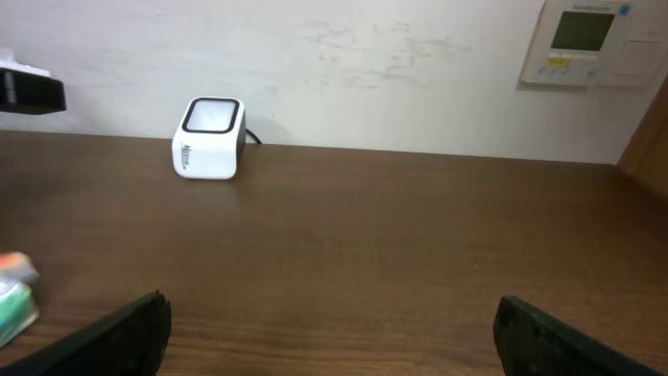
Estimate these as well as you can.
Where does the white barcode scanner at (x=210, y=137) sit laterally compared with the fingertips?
left 17.3 cm
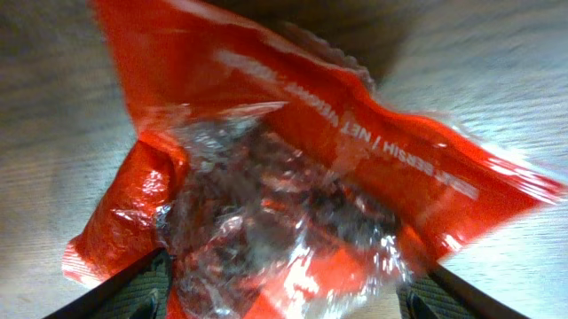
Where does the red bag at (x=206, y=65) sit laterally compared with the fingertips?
left 2.1 cm
